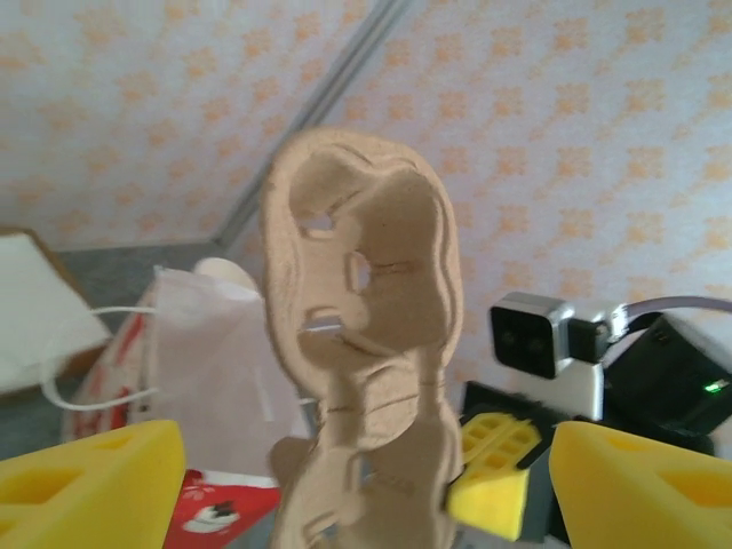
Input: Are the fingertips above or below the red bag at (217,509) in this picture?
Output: above
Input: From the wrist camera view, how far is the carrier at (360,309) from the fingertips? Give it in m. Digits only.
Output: 0.130
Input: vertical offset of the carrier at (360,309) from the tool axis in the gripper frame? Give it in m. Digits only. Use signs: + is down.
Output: 0.040
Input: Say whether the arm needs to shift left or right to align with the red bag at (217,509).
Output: left
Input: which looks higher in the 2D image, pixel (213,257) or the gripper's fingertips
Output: pixel (213,257)
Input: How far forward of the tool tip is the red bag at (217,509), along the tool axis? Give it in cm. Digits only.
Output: 16.6
